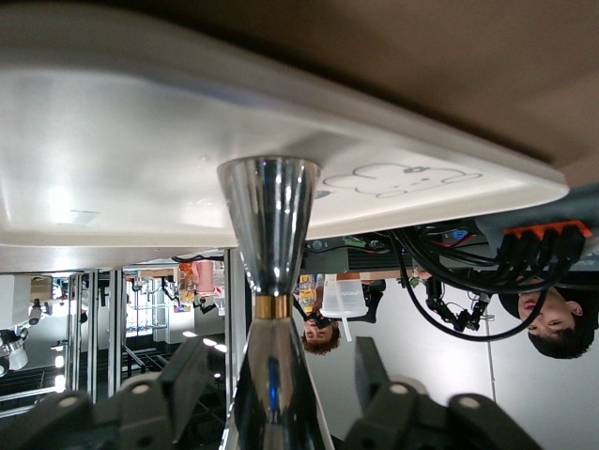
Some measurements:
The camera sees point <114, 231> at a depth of thirty centimetres.
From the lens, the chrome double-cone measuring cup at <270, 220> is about thirteen centimetres away.
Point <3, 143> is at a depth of eleven centimetres.
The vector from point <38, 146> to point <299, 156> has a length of eight centimetres.
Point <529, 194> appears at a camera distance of eighteen centimetres.
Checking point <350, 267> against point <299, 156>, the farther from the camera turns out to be point <350, 267>.
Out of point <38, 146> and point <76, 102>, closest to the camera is point <76, 102>.
